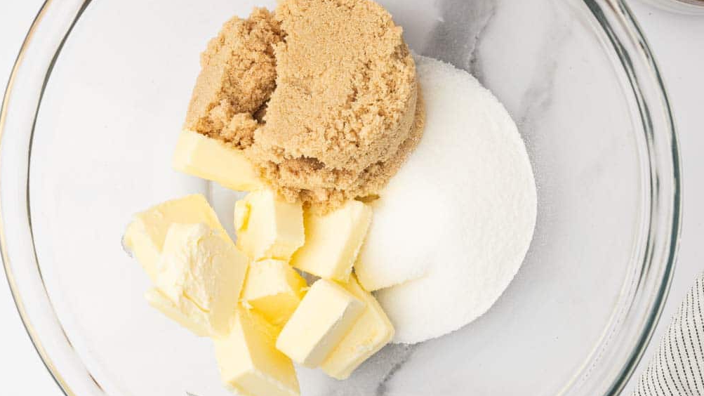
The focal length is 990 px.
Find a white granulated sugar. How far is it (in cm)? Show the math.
Location: (452, 213)
Edges: (417, 342), (478, 81)
Size in pixels = √((478 − 417)² + (342 − 81)²) = 268 px
Real size ≈ 9.9 cm
Depth = focal length × real size / size in pixels = 990 × 9.9 / 268 = 36.6 cm
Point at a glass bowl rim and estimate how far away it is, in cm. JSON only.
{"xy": [653, 305], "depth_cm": 38.1}
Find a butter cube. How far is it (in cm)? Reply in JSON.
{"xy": [256, 364], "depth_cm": 34.6}
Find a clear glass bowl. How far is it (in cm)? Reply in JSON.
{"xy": [442, 9], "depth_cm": 39.1}
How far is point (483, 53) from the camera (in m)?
0.392
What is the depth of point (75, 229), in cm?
39.3
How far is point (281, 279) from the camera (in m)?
0.354
